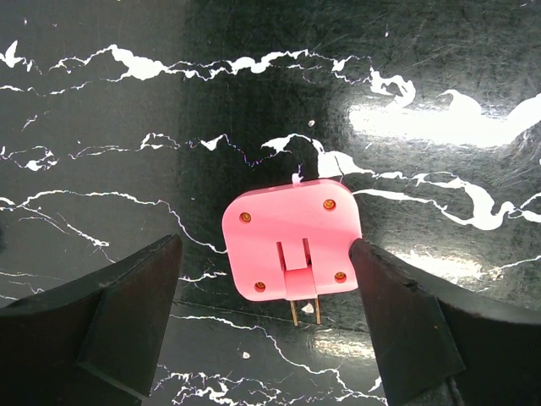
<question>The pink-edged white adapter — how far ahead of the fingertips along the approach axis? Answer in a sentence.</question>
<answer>Looking down the gripper's axis, the fingertips are behind the pink-edged white adapter by 0.3 inches.</answer>
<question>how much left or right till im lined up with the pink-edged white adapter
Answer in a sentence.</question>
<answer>Centering the tool tip on the pink-edged white adapter calls for a sideways translation of 0.4 inches to the right.</answer>
